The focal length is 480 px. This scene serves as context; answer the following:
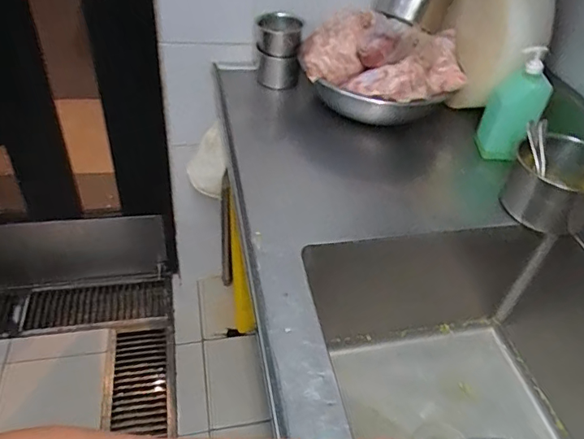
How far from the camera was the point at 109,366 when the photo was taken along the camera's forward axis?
158.6 cm

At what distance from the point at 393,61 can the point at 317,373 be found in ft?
2.270

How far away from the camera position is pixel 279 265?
0.776m

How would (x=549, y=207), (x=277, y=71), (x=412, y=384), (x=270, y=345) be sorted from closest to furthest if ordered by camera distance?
(x=270, y=345) < (x=549, y=207) < (x=412, y=384) < (x=277, y=71)

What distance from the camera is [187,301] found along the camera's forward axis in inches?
74.65

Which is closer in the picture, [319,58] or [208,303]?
[319,58]

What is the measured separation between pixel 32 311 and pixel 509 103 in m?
1.630

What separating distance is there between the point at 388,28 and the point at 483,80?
0.769 ft

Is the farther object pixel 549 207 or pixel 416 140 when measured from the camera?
pixel 416 140

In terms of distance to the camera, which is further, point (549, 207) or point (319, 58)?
point (319, 58)

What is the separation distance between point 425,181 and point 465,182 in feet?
0.271

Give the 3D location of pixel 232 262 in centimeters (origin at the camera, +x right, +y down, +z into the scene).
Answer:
(-20.6, 15.1, 167.8)

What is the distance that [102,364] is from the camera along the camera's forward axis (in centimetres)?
157.7

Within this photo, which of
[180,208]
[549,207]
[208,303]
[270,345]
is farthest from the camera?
[208,303]

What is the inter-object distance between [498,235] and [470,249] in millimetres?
66

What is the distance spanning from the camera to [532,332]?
1053mm

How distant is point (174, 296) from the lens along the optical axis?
1883 millimetres

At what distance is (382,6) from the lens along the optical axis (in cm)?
113.1

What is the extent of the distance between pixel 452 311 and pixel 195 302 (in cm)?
109.9

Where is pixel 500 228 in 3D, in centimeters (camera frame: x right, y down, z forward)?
(40.1, 1.6, 93.2)

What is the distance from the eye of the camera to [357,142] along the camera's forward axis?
44.32 inches

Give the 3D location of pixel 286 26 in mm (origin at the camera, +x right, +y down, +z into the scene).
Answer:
(-13, -451, 1132)

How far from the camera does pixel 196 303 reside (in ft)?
6.266
